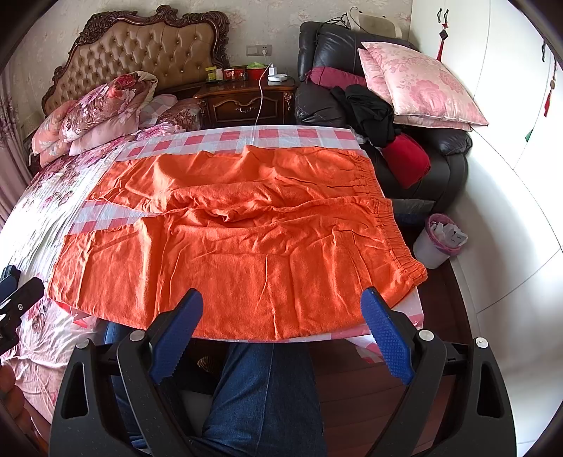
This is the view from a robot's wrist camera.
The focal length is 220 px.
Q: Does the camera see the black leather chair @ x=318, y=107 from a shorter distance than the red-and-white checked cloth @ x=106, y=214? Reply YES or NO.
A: NO
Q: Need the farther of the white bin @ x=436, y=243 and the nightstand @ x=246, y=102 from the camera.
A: nightstand
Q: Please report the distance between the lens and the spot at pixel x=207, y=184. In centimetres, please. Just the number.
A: 44.3
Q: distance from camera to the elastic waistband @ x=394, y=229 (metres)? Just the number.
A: 0.354
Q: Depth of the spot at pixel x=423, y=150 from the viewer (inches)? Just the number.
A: 26.7
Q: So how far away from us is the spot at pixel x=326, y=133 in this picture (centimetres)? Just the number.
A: 58.4
